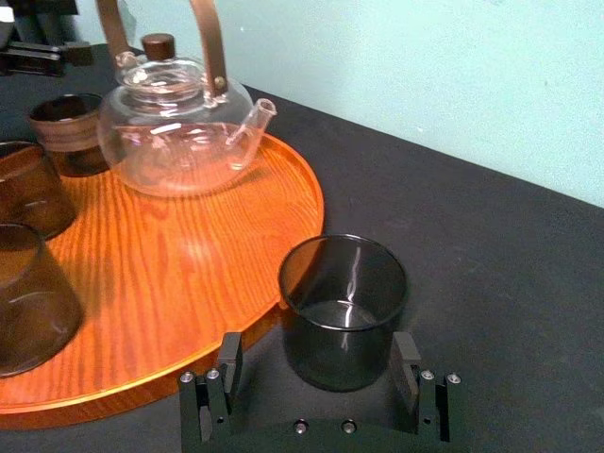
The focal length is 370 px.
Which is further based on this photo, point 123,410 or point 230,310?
point 230,310

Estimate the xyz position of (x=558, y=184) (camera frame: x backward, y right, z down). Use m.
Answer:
(-0.361, 0.249, -0.047)

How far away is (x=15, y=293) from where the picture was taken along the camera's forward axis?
188mm

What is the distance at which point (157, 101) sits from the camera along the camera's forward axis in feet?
0.99

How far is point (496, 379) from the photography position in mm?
208

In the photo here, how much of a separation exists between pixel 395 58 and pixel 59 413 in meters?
0.42

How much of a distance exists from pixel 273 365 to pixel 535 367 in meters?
0.15

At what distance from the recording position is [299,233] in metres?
0.30

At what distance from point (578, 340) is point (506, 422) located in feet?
0.26

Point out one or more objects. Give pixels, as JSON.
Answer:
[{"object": "glass", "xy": [345, 311]}]

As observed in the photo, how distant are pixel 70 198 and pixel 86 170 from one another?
0.197ft

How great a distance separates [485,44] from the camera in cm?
34.3

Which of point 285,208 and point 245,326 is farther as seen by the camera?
point 285,208

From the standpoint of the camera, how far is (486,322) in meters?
0.24

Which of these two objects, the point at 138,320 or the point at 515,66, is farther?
the point at 515,66

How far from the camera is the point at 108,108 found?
319 millimetres

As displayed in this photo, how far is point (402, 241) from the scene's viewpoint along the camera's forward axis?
29.9cm

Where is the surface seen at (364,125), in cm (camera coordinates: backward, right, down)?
(-47.7, 7.8, -13.7)
